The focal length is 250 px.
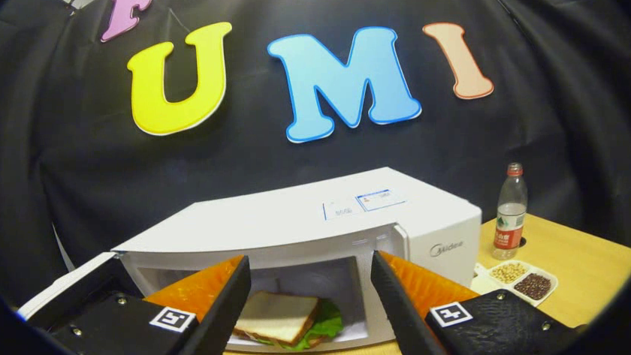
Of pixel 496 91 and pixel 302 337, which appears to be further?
pixel 496 91

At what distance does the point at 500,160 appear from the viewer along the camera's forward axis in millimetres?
556

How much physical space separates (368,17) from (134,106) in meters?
0.702

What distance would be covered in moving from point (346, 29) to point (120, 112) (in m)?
0.670

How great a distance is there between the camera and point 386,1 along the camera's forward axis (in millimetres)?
514

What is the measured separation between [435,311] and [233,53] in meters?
0.651

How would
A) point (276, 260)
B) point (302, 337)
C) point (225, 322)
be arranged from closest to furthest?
point (225, 322) < point (276, 260) < point (302, 337)

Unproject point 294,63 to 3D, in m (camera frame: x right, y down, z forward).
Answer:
(-0.049, -0.313, 0.522)

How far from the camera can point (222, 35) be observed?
494 millimetres

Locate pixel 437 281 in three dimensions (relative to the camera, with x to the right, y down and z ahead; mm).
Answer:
(62, 61, 100)

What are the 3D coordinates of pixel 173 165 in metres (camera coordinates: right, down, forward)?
(-0.350, -0.027, 0.519)

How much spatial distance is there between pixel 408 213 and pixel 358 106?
402 mm

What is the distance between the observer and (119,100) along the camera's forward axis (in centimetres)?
46.9

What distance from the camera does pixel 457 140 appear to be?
0.557 metres

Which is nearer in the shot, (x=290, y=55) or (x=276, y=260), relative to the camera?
(x=276, y=260)

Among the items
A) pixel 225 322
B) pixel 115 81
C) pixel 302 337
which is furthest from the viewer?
pixel 115 81

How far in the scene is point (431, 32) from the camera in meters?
0.528

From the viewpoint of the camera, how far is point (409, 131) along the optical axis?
0.553 meters

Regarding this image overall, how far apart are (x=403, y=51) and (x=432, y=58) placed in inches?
3.54

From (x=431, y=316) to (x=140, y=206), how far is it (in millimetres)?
677

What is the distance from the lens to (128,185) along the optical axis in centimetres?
50.1

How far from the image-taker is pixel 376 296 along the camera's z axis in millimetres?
222

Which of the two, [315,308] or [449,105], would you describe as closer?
[315,308]
